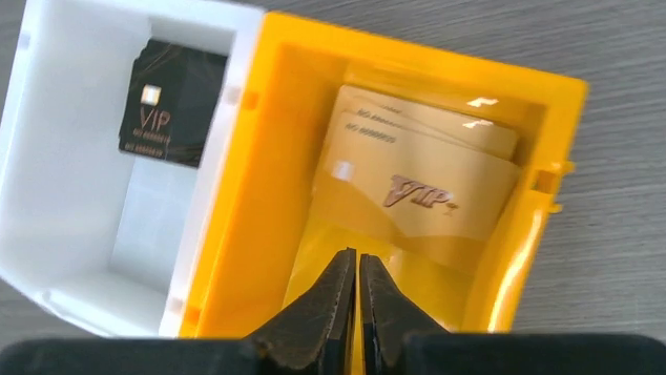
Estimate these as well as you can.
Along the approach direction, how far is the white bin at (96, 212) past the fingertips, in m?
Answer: 0.086 m
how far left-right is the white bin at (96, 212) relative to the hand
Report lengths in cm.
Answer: 15.5 cm to the left
